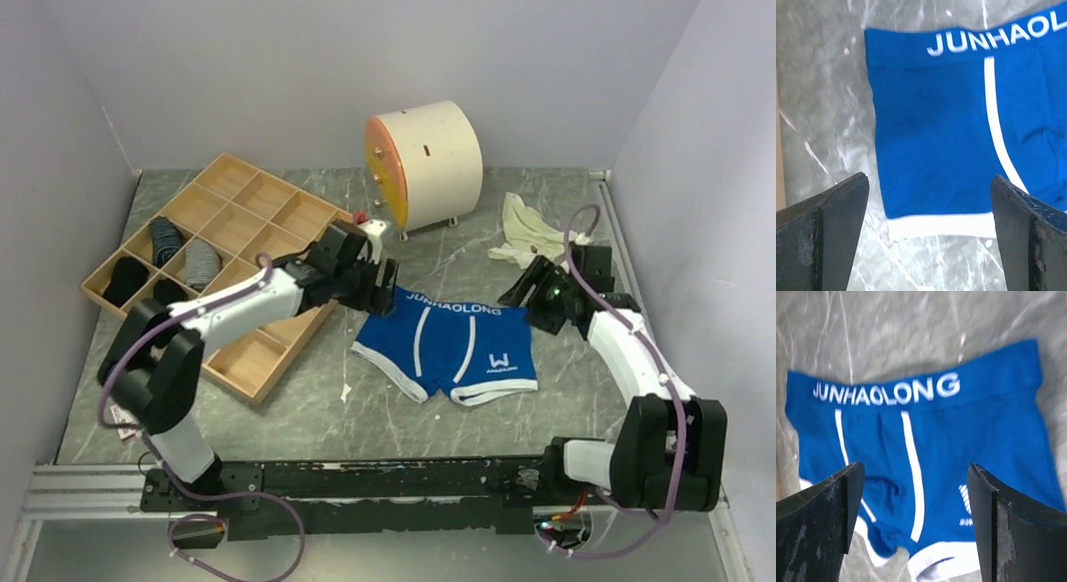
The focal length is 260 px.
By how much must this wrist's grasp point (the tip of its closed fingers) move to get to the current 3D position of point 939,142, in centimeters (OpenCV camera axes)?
(1.3, -2.1, 8.4)

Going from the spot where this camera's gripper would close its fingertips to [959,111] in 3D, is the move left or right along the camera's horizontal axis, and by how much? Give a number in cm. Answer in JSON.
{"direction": "right", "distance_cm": 3.0}

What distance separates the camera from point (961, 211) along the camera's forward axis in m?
0.24

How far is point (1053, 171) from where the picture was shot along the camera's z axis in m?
0.26

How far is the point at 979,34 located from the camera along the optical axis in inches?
9.03

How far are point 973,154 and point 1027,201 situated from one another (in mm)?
144

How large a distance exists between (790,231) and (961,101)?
0.18 meters

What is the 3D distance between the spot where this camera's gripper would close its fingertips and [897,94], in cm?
9.4

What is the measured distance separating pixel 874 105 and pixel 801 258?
0.511ft

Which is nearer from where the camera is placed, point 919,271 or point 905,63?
point 905,63

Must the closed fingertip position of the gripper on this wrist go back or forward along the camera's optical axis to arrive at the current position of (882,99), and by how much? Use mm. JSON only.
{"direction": "forward", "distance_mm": 64}

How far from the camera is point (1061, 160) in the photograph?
25.5 centimetres

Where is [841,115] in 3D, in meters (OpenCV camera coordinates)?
(-0.066, -0.025, 0.221)

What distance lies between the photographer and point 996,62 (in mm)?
226

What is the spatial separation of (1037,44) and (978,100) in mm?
78

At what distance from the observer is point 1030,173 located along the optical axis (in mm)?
253

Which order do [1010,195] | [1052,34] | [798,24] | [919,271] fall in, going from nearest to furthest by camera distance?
[1010,195] < [798,24] < [1052,34] < [919,271]

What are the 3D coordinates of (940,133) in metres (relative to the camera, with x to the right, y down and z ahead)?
(0.017, -0.010, 0.232)

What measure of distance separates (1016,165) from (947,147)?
0.07m

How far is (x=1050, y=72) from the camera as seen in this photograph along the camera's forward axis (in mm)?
240

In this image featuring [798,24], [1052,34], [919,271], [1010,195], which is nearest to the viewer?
[1010,195]

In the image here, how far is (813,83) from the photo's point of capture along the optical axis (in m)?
0.21

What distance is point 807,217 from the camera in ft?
0.28

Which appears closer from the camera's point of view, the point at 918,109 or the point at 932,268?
the point at 918,109

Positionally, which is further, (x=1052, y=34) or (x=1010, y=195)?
(x=1052, y=34)

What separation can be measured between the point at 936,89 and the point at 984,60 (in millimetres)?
49

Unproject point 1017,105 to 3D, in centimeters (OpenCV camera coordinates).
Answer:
(8.9, -3.7, 23.8)
